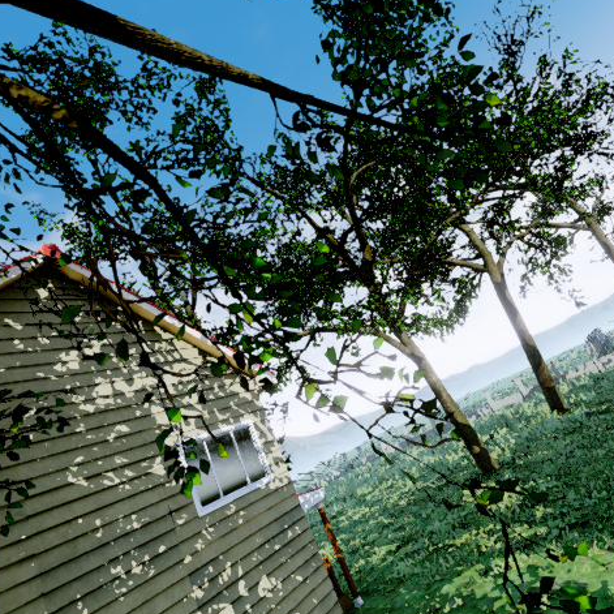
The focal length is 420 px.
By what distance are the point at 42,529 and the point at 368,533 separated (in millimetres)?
15695

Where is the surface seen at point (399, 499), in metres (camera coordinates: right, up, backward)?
(4.99, -10.28, -22.47)

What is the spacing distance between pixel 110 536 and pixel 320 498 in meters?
7.37

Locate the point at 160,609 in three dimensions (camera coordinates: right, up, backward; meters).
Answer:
(-2.21, -4.60, -6.58)

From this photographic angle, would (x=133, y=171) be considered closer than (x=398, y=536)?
Yes

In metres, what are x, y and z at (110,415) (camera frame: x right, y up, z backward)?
(-3.44, -1.89, -7.51)

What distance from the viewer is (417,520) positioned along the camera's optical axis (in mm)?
16973

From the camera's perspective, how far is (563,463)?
50.7 feet

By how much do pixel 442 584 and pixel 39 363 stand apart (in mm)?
10620

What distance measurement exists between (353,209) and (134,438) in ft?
53.5

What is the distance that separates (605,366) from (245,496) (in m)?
36.5

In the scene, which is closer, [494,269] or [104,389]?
[104,389]

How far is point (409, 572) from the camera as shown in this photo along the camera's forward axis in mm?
12289

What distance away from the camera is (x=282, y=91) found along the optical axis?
7.99ft

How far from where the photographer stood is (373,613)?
434 inches

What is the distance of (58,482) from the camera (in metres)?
6.47

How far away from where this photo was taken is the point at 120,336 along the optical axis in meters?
8.41

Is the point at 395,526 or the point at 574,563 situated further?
the point at 395,526

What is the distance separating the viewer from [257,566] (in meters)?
8.03

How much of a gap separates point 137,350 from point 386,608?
9.14 metres

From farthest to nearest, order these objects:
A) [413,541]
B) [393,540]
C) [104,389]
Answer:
1. [393,540]
2. [413,541]
3. [104,389]

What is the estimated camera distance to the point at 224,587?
24.3ft

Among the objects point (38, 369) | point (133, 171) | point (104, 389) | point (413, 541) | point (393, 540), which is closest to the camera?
point (133, 171)
